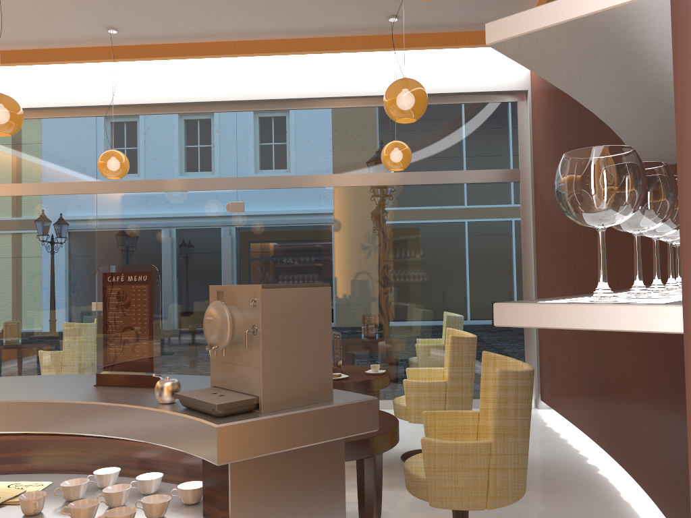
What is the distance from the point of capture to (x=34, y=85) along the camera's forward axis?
689 cm

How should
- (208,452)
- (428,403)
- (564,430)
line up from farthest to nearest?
(564,430), (428,403), (208,452)

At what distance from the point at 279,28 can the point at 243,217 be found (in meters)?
2.06

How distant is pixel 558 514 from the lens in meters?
3.62

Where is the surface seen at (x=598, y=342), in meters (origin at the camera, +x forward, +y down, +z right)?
(4.65, 0.65, 1.97)

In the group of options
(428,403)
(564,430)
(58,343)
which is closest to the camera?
(428,403)

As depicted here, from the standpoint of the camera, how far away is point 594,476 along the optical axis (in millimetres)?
4295

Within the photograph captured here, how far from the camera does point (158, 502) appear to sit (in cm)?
164

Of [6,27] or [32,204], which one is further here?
[32,204]

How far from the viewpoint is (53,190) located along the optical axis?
692 cm

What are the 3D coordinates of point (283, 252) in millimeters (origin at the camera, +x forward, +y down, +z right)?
(6769, -73, -698)

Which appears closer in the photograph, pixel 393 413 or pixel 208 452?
pixel 208 452

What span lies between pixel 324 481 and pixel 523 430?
4.93 feet

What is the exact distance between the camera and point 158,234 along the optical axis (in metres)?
6.85

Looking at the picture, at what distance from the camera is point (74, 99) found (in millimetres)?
6864

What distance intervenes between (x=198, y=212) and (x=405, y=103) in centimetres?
365

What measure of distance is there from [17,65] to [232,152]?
8.11 feet

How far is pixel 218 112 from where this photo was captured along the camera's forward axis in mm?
6860

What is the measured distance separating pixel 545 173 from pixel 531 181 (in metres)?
0.46

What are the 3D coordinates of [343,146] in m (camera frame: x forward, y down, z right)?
(6.78, -1.27, -0.02)

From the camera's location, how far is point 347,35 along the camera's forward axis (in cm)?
625

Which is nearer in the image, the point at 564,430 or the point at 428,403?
the point at 428,403

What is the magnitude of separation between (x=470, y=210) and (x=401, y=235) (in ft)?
2.67
